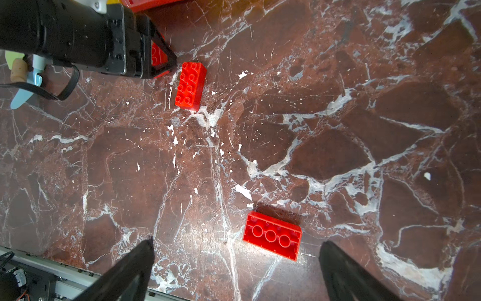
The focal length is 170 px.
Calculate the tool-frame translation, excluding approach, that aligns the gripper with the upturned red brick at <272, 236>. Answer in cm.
To line the gripper up with the upturned red brick at <272, 236> in its own frame, it should move 4.4 centimeters to the right and 8.8 centimeters down.

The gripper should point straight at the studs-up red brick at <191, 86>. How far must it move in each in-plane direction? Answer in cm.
6.4 centimeters to the left and 5.7 centimeters up, roughly.

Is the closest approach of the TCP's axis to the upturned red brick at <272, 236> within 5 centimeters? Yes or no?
no

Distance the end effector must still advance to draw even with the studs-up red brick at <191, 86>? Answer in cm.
Around 19.7 centimeters to go.

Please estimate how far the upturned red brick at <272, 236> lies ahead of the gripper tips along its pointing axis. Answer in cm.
Roughly 7.7 centimeters.

